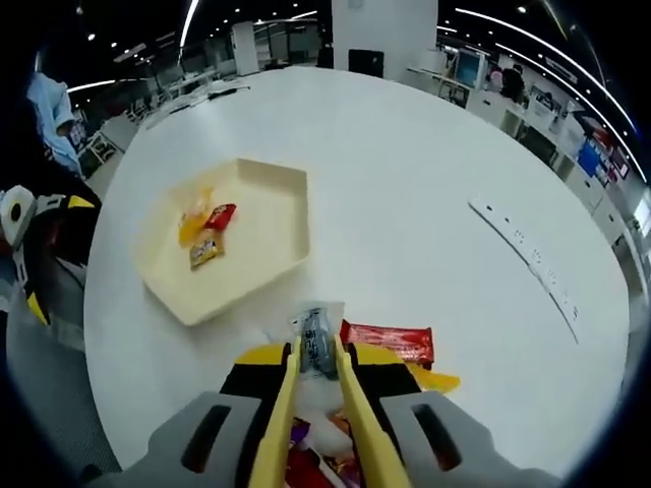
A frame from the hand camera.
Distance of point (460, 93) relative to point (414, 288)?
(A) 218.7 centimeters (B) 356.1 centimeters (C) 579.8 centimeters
B

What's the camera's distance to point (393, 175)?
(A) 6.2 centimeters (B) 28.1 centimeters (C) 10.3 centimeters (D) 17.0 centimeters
B

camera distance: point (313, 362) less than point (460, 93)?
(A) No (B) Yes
B

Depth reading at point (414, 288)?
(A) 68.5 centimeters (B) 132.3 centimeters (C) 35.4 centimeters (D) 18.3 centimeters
D

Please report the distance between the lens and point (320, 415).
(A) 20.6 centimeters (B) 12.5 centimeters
B

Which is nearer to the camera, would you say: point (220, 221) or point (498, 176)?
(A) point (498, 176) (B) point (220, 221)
B

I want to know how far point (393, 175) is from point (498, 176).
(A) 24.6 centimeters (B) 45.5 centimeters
A

